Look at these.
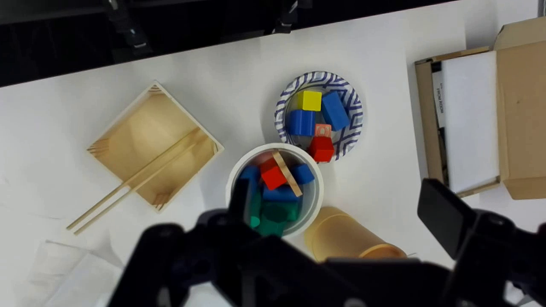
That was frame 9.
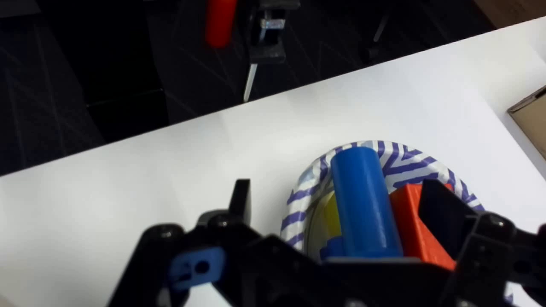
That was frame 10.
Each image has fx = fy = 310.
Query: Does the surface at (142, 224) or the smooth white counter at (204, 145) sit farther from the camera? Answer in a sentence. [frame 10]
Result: Seen from the camera, of the surface at (142, 224) and the smooth white counter at (204, 145) the further one is the smooth white counter at (204, 145).
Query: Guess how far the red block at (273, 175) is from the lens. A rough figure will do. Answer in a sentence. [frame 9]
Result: The depth of the red block at (273, 175) is 18 inches.
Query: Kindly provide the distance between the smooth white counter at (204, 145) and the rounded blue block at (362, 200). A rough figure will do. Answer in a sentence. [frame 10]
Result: The distance from the smooth white counter at (204, 145) to the rounded blue block at (362, 200) is 5 inches.
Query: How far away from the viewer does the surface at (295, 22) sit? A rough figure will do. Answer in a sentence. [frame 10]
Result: Seen from the camera, the surface at (295, 22) lies at a depth of 54 inches.
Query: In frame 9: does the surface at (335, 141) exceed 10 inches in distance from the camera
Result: Yes.
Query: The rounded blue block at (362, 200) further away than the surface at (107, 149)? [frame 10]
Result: No.
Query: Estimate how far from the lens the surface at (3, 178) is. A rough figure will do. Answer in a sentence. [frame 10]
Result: In camera coordinates, the surface at (3, 178) has a depth of 7 inches.
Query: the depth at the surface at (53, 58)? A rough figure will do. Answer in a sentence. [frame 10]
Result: The range from the camera to the surface at (53, 58) is 41 inches.
